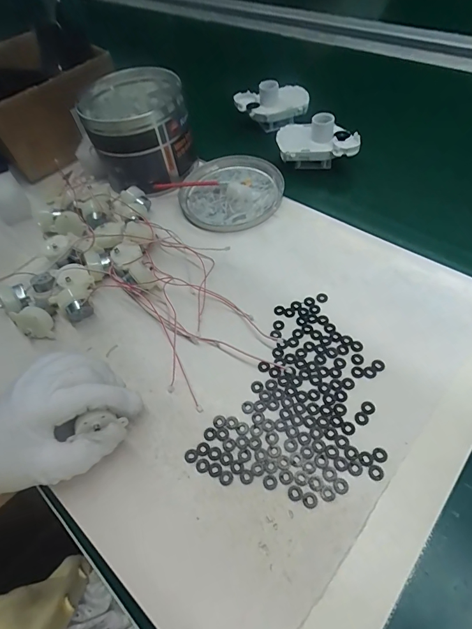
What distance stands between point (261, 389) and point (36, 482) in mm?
183

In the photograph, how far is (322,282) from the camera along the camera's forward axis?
36.5 cm

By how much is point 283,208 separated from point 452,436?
0.295 meters

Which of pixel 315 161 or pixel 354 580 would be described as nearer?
pixel 354 580

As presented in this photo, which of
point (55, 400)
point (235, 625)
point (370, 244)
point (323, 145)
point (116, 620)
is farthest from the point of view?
point (323, 145)

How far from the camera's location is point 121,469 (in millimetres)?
286

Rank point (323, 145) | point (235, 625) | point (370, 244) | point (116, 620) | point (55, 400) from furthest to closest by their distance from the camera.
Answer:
point (323, 145), point (370, 244), point (116, 620), point (55, 400), point (235, 625)

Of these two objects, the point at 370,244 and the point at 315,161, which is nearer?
the point at 370,244

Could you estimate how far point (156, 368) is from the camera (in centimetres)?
33.2

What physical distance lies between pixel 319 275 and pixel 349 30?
0.621 meters

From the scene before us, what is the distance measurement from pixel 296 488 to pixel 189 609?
103 millimetres

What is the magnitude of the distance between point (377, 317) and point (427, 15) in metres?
1.144

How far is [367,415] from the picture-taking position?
288 mm

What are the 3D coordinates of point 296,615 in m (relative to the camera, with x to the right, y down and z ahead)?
(0.038, 0.189, 0.224)

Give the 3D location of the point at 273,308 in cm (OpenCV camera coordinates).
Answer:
(3.7, -0.6, 35.7)

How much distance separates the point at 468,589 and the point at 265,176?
1.459 feet

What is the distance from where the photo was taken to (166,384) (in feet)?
1.057

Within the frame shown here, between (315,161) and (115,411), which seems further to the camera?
(315,161)

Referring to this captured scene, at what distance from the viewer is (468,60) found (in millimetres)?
585

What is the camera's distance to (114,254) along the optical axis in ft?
1.270

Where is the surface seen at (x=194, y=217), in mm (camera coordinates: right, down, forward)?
(-50, -118, 436)

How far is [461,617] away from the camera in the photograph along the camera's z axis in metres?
0.217

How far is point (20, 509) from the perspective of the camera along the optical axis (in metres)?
0.510
